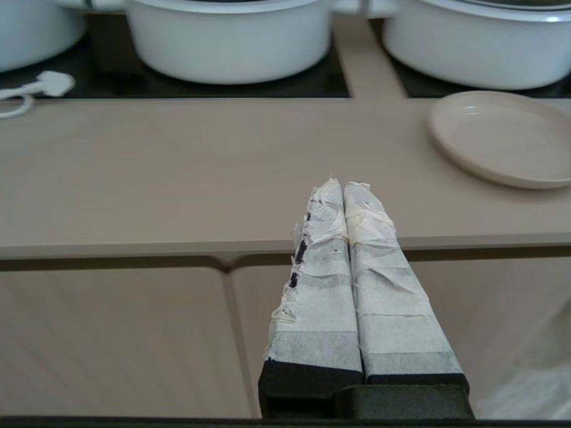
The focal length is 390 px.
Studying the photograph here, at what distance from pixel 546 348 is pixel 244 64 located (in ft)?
2.50

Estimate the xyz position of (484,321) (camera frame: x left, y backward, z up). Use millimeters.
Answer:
(-253, -471, -136)

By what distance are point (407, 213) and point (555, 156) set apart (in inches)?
8.87

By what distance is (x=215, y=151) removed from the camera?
1.542 feet

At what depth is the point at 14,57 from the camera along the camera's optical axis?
597 millimetres

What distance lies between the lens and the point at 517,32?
502mm

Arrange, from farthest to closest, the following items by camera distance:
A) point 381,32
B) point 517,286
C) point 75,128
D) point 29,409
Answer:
point 381,32 → point 29,409 → point 75,128 → point 517,286

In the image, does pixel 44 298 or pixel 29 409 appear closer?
pixel 44 298

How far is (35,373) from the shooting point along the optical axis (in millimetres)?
552

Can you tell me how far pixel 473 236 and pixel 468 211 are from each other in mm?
33

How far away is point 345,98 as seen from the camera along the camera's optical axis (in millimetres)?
559

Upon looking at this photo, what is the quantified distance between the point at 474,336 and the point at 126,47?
70.6 cm

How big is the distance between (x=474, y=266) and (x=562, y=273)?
0.11 m

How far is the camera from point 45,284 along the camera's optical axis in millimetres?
407

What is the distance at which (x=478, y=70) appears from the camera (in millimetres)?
552

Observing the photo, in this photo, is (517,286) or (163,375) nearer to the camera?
(517,286)

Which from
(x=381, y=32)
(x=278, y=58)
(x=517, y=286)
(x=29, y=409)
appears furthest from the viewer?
(x=381, y=32)

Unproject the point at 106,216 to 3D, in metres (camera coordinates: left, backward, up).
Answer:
(0.177, -0.398, -0.003)

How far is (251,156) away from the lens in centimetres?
46.4

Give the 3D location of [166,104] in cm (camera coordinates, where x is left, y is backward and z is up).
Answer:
(16.0, -54.4, 14.9)

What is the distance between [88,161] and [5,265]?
13.7 centimetres

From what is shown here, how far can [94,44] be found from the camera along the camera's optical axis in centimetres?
68.3

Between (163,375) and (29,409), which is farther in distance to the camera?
(29,409)
